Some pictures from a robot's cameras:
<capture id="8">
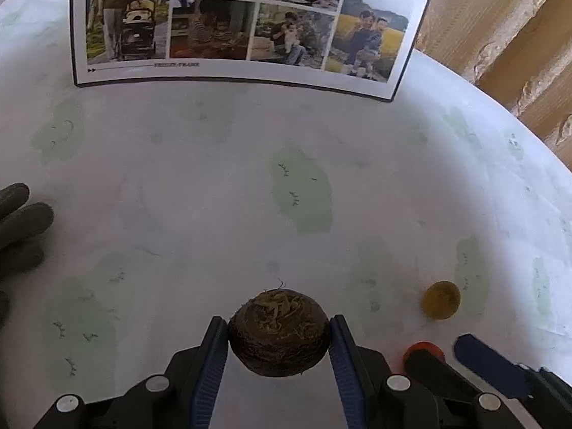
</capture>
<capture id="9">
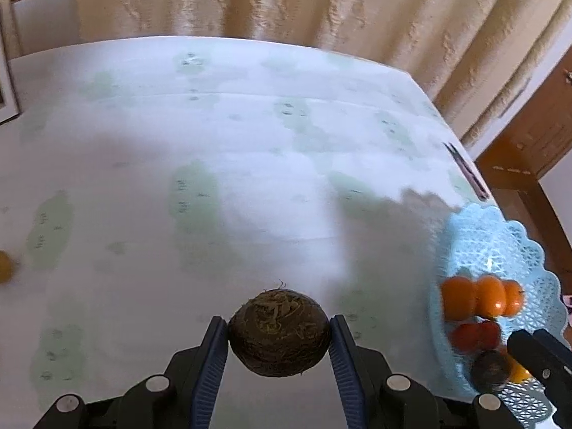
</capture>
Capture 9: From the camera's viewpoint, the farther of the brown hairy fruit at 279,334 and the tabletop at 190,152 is the tabletop.
